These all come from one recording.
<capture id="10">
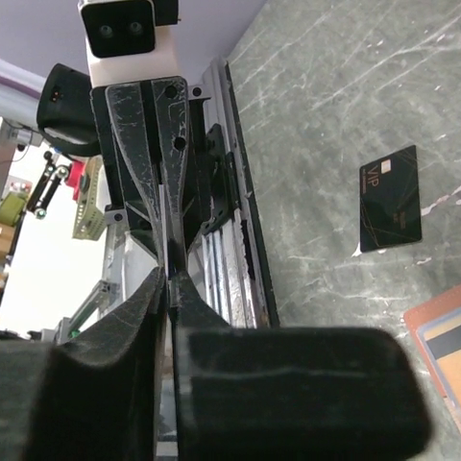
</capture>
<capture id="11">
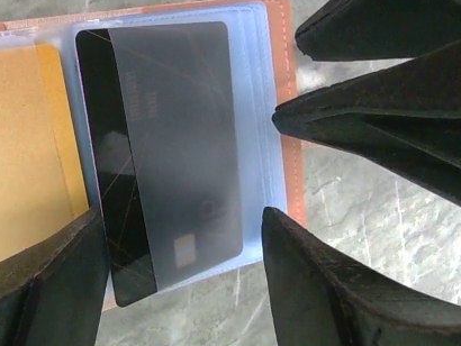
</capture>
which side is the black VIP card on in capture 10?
right
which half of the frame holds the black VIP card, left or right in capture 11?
left
